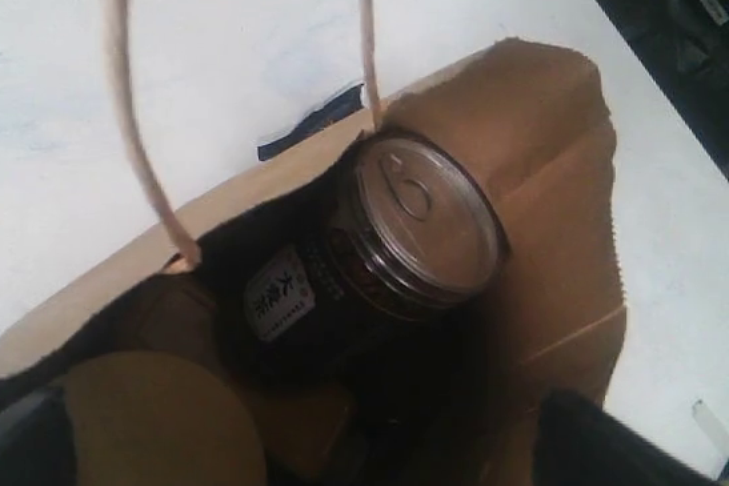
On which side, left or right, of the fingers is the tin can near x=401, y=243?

right

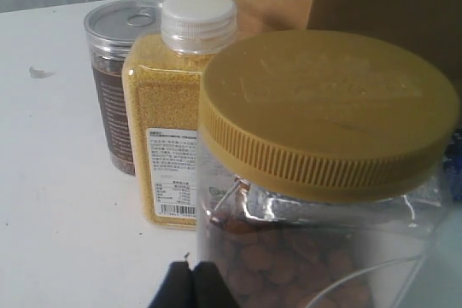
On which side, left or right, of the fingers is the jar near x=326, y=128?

right

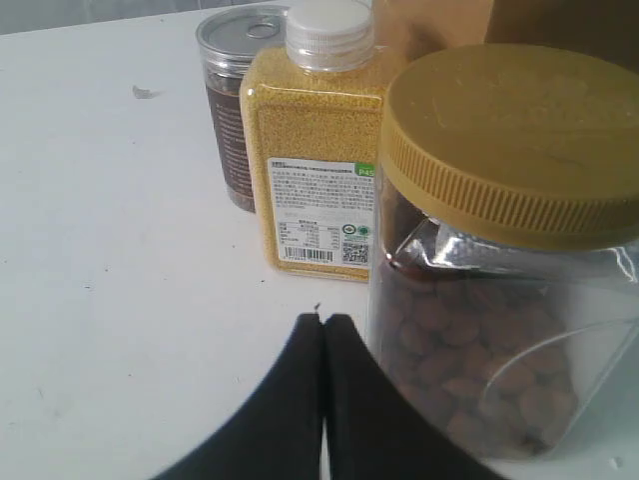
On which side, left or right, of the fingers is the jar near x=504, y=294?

right

